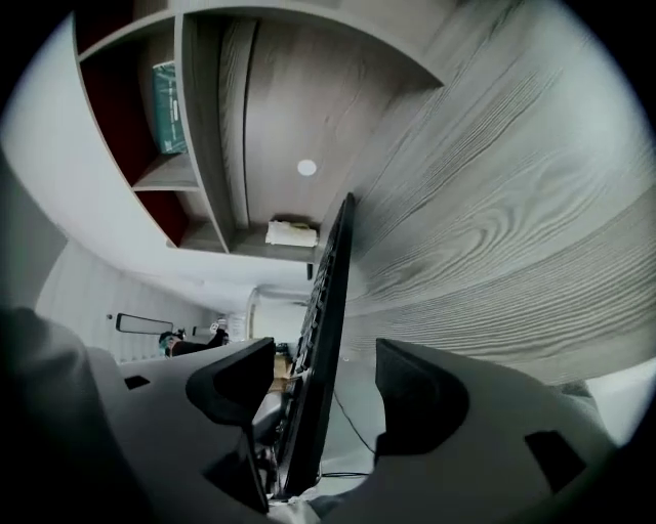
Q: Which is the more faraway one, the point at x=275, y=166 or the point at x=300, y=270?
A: Probably the point at x=300, y=270.
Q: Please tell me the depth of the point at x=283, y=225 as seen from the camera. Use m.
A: It's 0.553 m away.
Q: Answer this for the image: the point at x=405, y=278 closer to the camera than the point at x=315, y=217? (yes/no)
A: Yes
